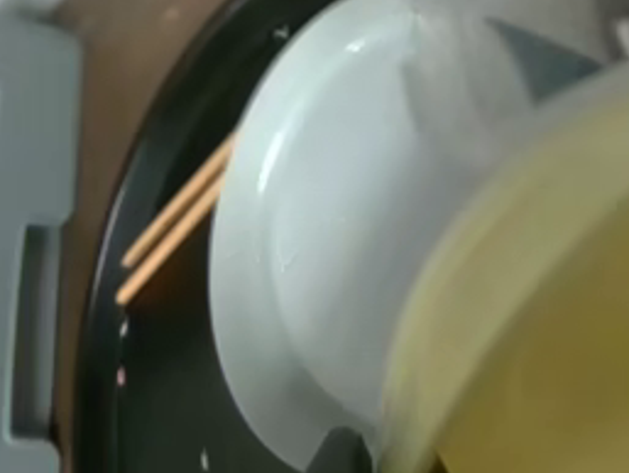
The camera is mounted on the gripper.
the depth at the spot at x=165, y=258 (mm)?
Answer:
~456 millimeters
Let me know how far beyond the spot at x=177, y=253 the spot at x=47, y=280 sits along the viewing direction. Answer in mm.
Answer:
~131 millimeters
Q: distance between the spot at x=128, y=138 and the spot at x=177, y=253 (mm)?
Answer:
~125 millimeters
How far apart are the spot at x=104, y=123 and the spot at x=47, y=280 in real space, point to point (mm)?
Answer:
~117 millimeters
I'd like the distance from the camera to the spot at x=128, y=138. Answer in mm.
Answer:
~535 millimeters
